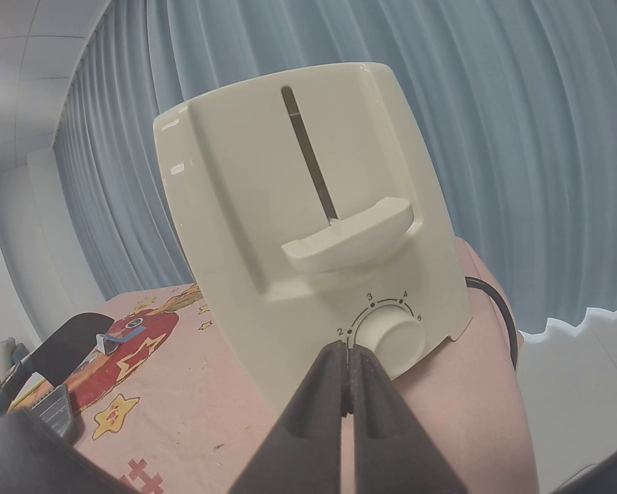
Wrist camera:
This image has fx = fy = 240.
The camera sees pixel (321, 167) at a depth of 3.6 in.
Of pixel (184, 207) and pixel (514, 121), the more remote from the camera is pixel (514, 121).
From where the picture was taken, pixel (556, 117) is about 15.8 in away.
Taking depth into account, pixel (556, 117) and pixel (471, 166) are 13.6 in apart.
